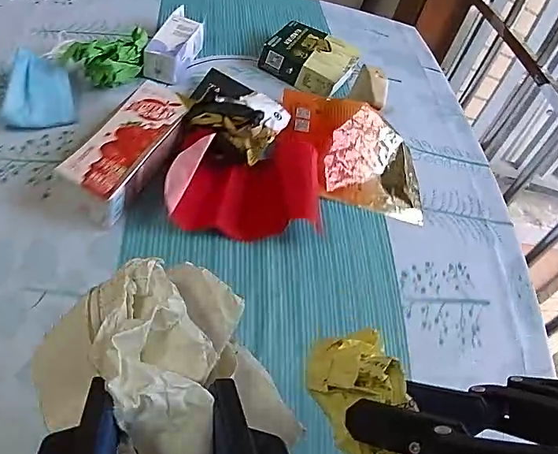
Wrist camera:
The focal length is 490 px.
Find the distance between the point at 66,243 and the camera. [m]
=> about 0.330 meters
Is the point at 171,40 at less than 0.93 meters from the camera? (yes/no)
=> yes
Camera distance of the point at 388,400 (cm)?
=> about 20.2 centimeters
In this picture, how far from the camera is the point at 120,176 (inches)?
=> about 13.0 inches
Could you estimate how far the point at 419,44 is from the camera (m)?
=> about 0.699 meters
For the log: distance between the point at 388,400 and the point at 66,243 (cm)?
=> about 25.0 centimeters
